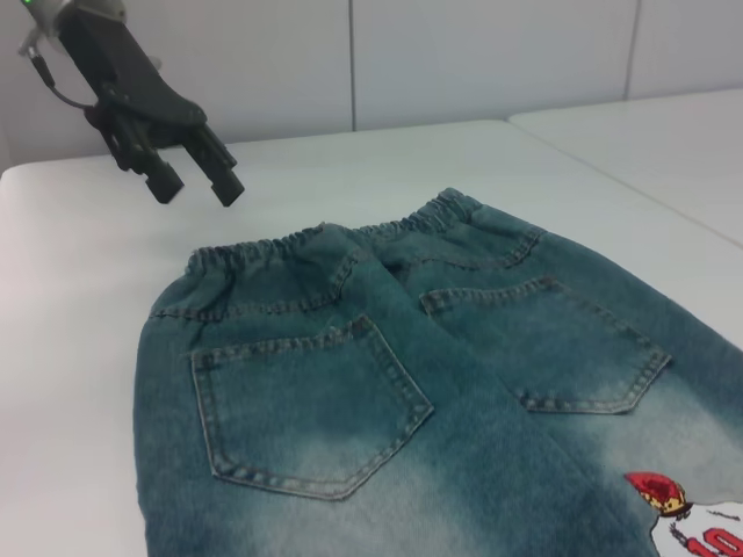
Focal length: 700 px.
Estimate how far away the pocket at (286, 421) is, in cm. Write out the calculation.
Actual size ≈ 11.6 cm
Edges: (206, 439), (420, 393)
Size in the image = √((420 - 206)² + (439 - 393)²) = 219 px
Distance = focal length · actual size / size in the image = 700 · 11.6 / 219 = 37.1 cm
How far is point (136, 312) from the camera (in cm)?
47.8
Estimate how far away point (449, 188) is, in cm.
63.1
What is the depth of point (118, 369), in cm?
42.1
